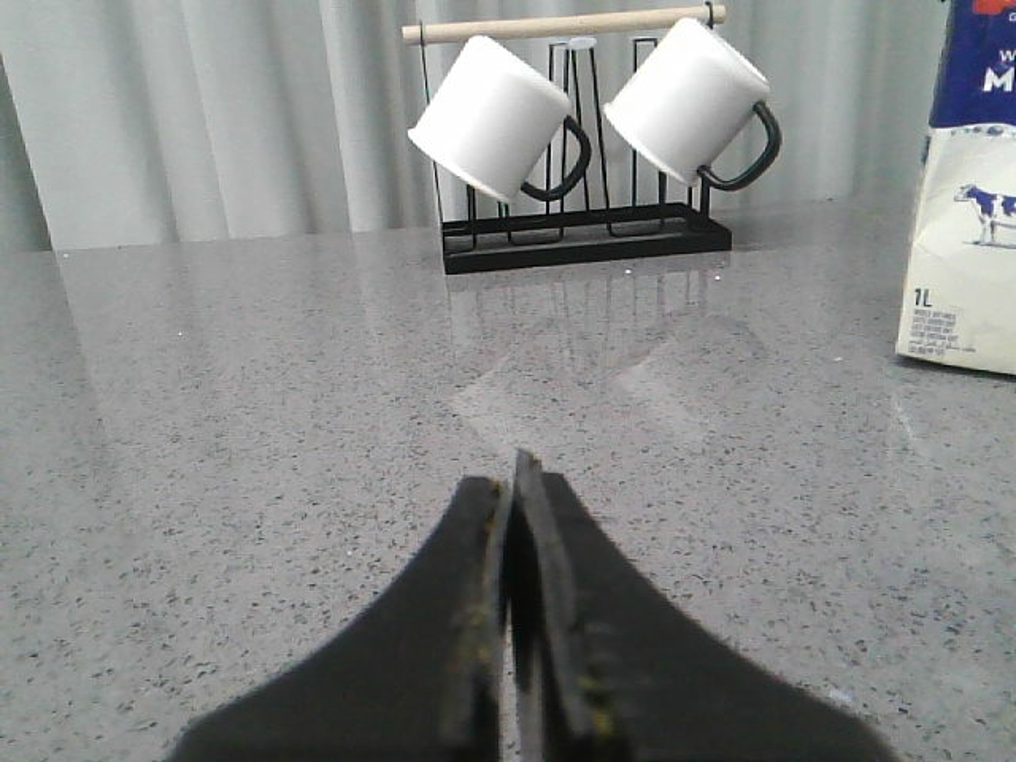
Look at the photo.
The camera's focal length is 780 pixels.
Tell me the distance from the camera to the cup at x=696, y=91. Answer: roughly 53.1 centimeters
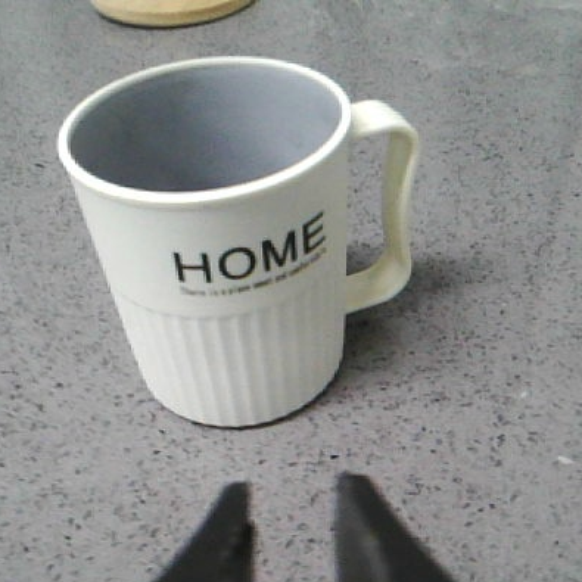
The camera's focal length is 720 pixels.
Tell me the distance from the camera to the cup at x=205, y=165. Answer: roughly 25.3 centimeters
